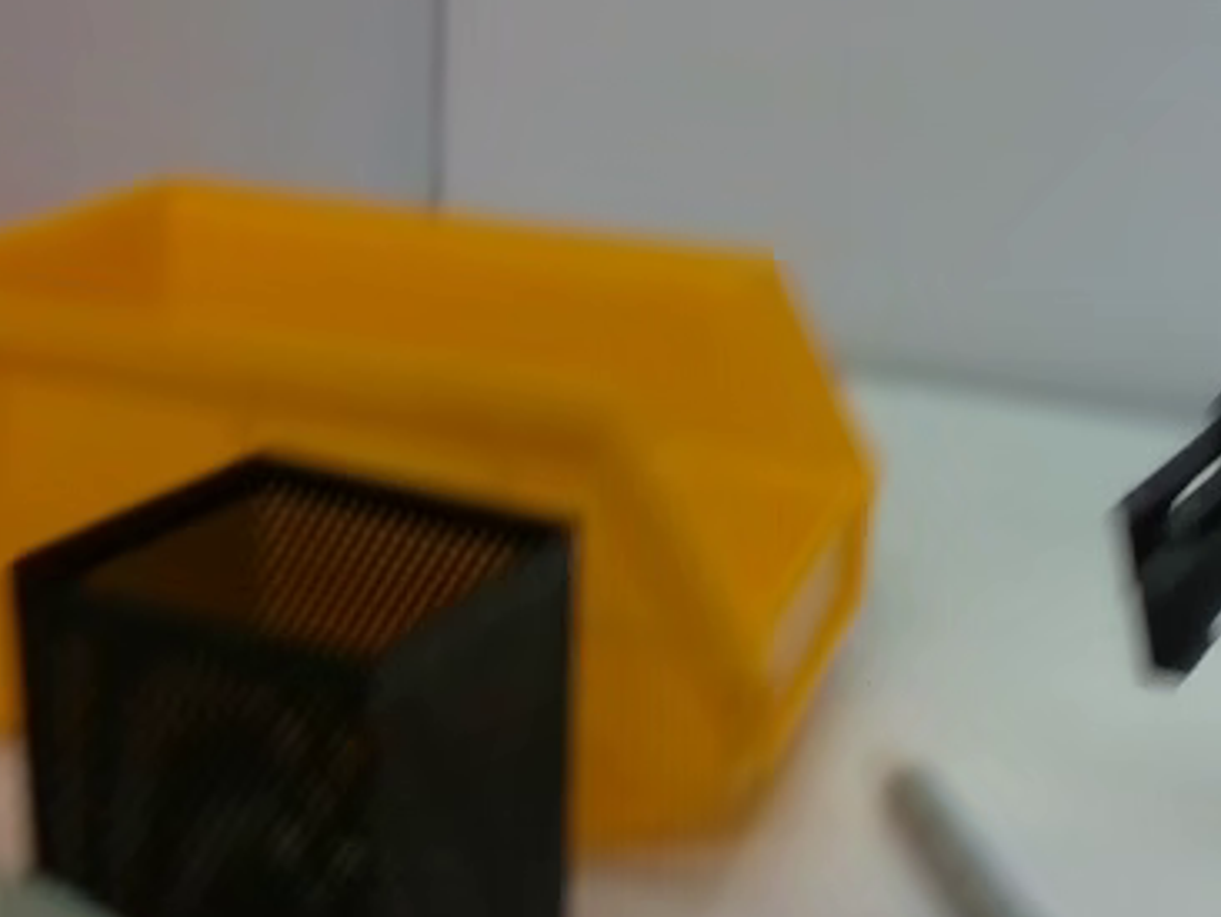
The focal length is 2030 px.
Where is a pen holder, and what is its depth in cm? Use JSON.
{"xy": [308, 855], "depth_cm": 32.9}
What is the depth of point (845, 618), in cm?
53.1
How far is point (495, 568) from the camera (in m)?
0.384
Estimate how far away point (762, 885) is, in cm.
46.1
